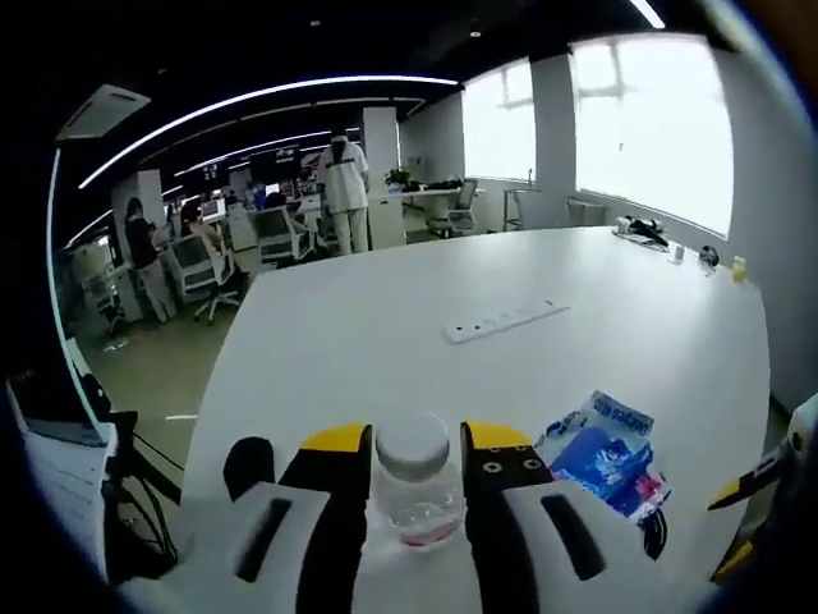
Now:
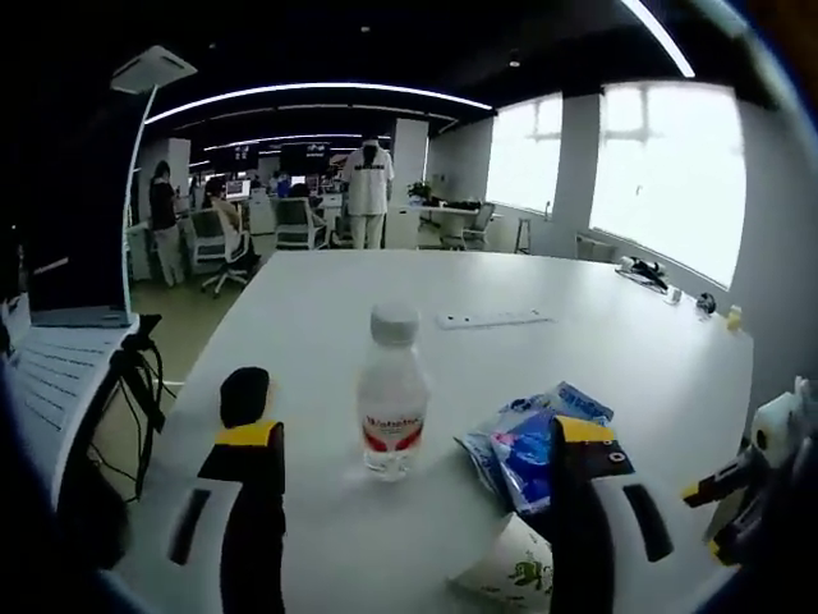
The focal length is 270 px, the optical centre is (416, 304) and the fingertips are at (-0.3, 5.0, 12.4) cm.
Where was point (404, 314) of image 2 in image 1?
[420, 447]
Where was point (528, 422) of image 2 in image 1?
[568, 451]
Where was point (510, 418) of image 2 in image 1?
[550, 448]
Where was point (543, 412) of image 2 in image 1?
[582, 432]
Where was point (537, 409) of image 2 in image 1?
[576, 431]
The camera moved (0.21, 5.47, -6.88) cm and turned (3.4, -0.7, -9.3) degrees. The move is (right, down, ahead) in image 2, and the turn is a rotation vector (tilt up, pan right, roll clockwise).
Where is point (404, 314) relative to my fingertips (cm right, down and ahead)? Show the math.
Match in image 1: (420, 447)
Lens distortion: small
Corrected for the turn = (420, 447) rotated by (-3.4, 0.7, 9.3) degrees = (398, 467)
Disparity in y = 467 - 314 = 153 px
Pixels from centre = 467 - 304 = 163 px
Depth = (focal length * move down - pixels from centre * move ahead) / disparity = (270 * 5.47 - 163 * (-6.88)) / 153 = (1476.9 - (-1121.44)) / 153 = 2598.34 / 153 = 17.0 cm
Right of the camera = (x - centre x) * depth / focal length = (404 - 416) * 17.0 / 270 = -0.8 cm
Down from the camera = (y - centre y) * depth / focal length = (314 - 304) * 17.0 / 270 = 0.6 cm
Offset = (right, down, depth) - fingertips = (-0.8, 0.6, 17.0) - (-0.3, 5.0, 12.4) = (-0.5, -4.4, 4.6) cm
Would closing now pinch that exact spot? no
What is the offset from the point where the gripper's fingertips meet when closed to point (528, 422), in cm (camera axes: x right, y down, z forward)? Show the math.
Match in image 1: (568, 451)
Lens distortion: too large to triangulate
Depth by eye ≈ 28.7 cm
Right of the camera ≈ 13.7 cm
Down from the camera ≈ 14.4 cm
Offset = (right, down, depth) - fingertips = (13.7, 14.4, 28.7) - (-0.3, 5.0, 12.4) = (14.0, 9.4, 16.3) cm
Would closing now pinch that exact spot? no
